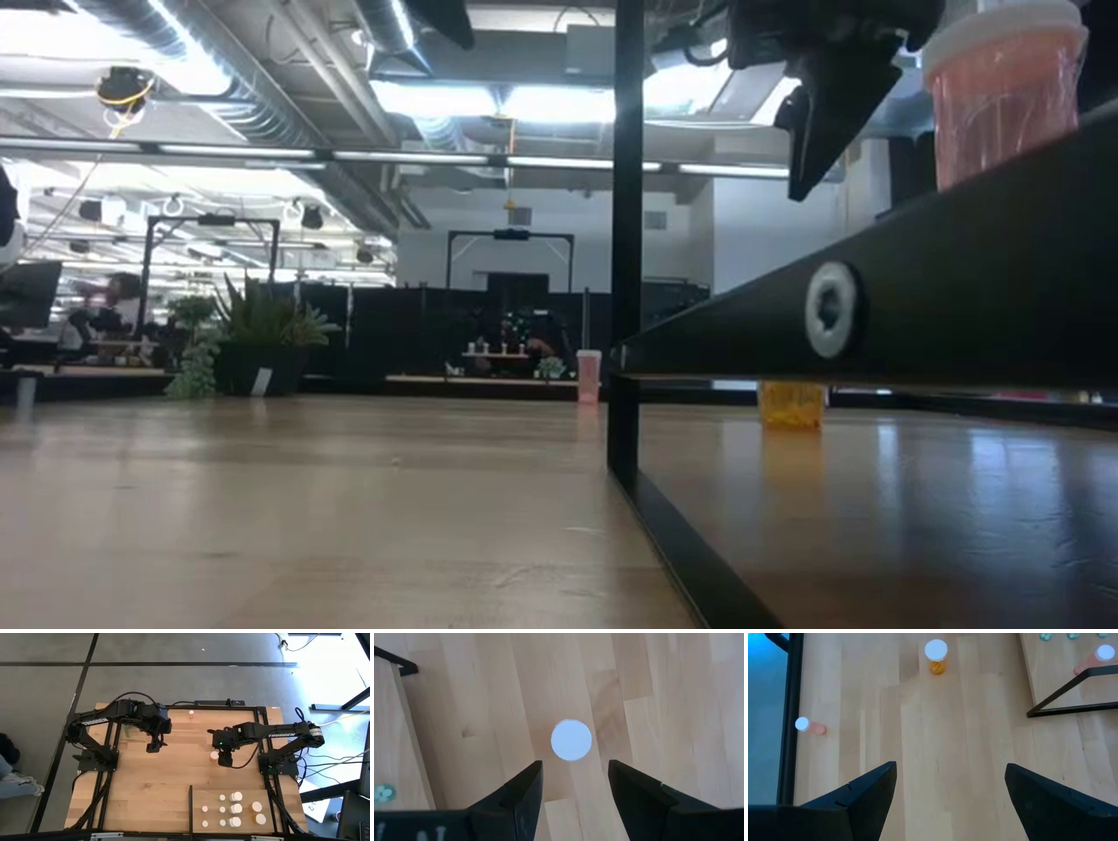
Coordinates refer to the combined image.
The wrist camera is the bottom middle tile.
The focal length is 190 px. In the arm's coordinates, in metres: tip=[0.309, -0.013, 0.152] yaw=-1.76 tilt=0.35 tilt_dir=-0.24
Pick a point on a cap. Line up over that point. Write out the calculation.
Cap: at (571, 740)
Where the gripper would land: (567, 753)
Error right in the picture ~ 0.003 m
Error up in the picture ~ 0.014 m
Picture right, in the arm's axes = (cos(yaw), sin(yaw)) = (cos(-1.76), sin(-1.76)) = (-0.188, -0.982)
Picture up, in the arm's axes = (-sin(yaw), cos(yaw)) = (0.982, -0.188)
Move = error right * picture right + error up * picture up = 0.003 * (-0.188, -0.982) + 0.014 * (0.982, -0.188) = (0.013, -0.006) m
New position = tip + move = (0.309, -0.013) + (0.013, -0.006) = (0.322, -0.019) m
Length of the move = sqrt(0.013**2 + (-0.006)**2) = 0.014 m
Lined up to begin with (within 0.02 m)? 0.014 < 0.02, so yes
